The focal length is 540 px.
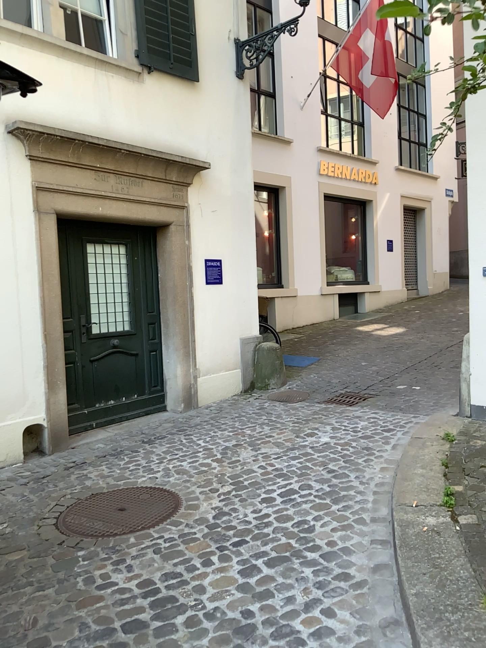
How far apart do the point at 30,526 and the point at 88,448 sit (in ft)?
4.63

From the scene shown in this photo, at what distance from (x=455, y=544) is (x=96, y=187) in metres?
3.88

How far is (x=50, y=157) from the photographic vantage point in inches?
173

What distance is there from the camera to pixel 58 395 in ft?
14.7

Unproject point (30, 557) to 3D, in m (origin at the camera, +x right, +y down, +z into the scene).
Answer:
(-1.08, 1.19, 2.72)

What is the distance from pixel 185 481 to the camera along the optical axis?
364 cm

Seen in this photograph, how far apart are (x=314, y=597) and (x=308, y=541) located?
0.46 m

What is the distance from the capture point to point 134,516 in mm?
3096

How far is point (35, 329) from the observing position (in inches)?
169

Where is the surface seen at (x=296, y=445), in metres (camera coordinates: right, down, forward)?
(0.40, 0.95, 4.17)

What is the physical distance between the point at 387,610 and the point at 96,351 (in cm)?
349

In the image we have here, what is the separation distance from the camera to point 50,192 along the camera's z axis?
14.5ft

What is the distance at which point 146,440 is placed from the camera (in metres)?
4.61

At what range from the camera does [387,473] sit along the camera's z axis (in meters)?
3.44

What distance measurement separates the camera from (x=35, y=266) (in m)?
4.28

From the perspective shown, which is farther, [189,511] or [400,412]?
[400,412]

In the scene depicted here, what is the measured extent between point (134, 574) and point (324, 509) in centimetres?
111

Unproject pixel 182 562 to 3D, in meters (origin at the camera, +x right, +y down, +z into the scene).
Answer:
(-0.29, 1.14, 2.56)

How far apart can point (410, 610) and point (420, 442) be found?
6.48 feet

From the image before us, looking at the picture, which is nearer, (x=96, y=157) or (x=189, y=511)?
(x=189, y=511)
